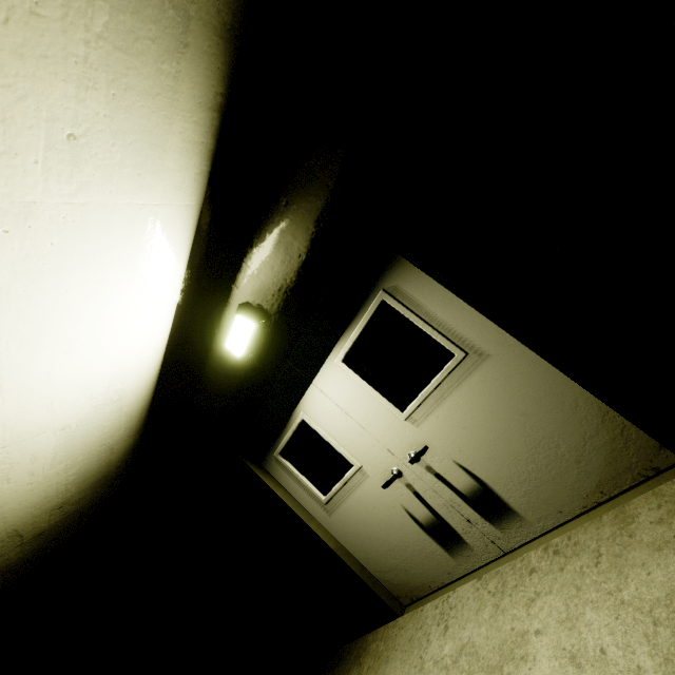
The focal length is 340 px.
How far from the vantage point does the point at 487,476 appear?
2.64 meters

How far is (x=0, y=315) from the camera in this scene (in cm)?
191

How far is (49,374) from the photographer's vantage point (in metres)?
2.45

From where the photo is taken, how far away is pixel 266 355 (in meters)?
3.24

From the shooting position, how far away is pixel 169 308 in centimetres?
301

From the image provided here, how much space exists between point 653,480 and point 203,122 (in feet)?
11.8

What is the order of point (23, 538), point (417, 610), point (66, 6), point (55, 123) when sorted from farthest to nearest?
point (23, 538)
point (417, 610)
point (55, 123)
point (66, 6)

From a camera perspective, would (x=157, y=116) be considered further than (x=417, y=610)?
No

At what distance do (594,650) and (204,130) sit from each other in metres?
3.60

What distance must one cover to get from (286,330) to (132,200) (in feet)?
4.80

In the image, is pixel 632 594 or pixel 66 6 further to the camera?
pixel 632 594

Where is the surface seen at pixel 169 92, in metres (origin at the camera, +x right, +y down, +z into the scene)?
(-0.92, -1.34, 1.85)

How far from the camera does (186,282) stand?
296 centimetres

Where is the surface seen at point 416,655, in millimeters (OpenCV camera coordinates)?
(658, 2663, 2826)

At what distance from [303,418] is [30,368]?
2152 mm

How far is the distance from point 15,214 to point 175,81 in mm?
1070

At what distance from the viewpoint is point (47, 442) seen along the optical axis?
290 centimetres

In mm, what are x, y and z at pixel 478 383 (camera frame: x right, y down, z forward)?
(1022, 333, 2449)

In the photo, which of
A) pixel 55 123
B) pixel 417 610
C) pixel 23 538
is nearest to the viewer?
pixel 55 123

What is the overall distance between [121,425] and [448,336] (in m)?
3.49

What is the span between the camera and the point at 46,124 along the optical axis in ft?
5.02

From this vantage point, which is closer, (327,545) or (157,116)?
(157,116)

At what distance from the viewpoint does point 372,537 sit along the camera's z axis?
3482 millimetres
